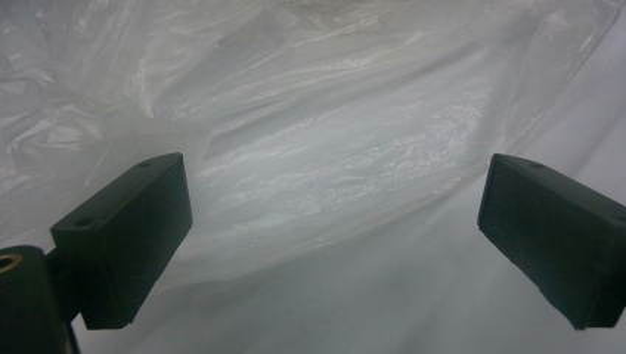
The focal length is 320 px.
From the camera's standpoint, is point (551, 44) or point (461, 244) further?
point (551, 44)

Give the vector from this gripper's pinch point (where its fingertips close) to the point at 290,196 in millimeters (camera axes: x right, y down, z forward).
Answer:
(-20, 7, 34)

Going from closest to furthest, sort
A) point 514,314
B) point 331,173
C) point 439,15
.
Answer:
1. point 514,314
2. point 331,173
3. point 439,15

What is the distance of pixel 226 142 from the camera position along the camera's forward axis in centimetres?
17.0

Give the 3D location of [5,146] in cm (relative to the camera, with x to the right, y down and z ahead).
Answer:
(-17.5, -1.7, 18.1)

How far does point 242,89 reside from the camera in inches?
7.84

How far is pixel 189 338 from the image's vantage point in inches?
4.36

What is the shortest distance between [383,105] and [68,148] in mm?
177

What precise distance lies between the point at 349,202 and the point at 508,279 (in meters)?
0.067

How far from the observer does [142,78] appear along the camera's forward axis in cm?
21.5

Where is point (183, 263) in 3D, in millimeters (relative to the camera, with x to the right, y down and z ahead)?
(-52, 34, 128)

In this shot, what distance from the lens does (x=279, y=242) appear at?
0.131 m

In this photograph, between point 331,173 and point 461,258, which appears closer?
point 461,258

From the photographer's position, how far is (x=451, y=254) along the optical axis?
12.5 cm

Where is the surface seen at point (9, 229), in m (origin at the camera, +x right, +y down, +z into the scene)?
(-0.139, 0.024, 0.145)

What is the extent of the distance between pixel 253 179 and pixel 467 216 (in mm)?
96

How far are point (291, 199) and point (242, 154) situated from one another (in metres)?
0.037

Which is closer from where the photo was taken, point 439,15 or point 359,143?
point 359,143

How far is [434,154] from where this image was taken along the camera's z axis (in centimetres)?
15.6

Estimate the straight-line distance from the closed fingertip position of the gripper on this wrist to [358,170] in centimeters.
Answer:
4.4

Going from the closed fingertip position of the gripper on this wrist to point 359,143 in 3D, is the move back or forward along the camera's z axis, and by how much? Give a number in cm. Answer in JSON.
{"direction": "forward", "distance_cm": 4.8}

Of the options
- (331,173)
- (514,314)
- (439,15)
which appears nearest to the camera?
(514,314)

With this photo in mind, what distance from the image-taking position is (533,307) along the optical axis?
0.364 feet

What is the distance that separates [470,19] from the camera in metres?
0.238

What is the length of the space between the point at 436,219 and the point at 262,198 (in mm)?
76

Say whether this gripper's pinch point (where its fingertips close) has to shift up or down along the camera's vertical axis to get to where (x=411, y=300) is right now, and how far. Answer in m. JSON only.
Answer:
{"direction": "down", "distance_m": 0.042}

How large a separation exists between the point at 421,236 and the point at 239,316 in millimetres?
76
